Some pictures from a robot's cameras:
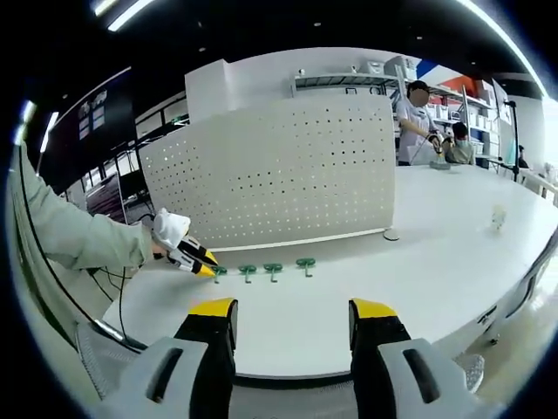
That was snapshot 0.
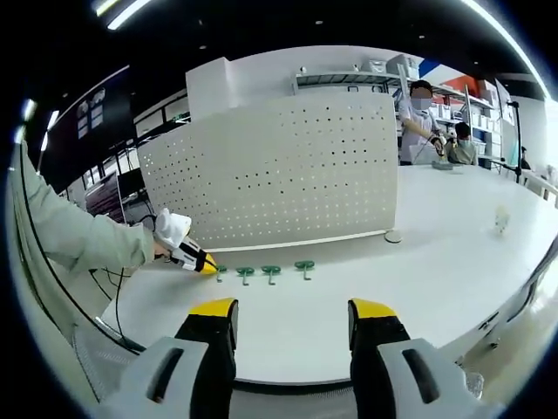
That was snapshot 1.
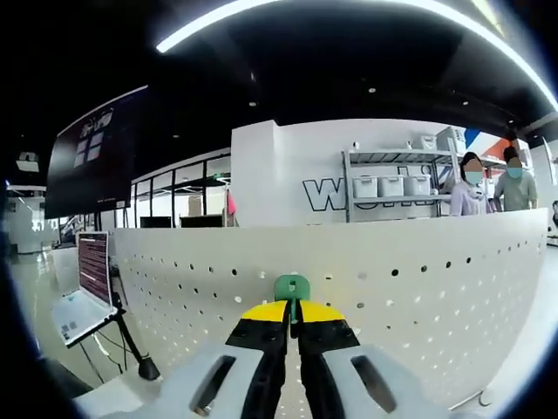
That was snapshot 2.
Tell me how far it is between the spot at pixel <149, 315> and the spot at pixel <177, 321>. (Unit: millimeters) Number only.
79
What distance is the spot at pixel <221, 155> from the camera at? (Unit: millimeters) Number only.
3571
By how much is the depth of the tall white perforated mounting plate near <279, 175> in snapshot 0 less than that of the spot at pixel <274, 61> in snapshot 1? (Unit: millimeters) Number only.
1699
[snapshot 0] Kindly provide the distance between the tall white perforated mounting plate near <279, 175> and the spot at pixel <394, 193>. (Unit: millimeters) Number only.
308
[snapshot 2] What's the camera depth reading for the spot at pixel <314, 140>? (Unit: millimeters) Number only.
2605
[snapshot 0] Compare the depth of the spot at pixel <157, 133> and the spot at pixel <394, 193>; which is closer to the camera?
spot at pixel <394, 193>
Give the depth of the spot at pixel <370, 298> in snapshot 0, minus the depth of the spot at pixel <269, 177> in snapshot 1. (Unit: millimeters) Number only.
-128
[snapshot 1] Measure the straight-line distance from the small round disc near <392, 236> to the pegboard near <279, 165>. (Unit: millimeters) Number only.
352
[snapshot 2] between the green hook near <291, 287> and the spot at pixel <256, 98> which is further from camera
spot at pixel <256, 98>
